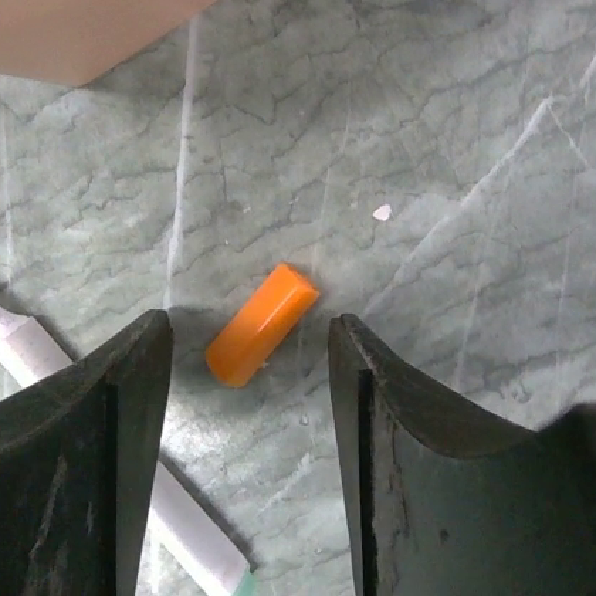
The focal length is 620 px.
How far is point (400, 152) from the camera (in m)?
0.145
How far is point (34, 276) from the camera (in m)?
0.151
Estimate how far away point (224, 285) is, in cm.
15.1
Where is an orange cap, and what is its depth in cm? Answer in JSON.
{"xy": [281, 301], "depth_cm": 14.7}
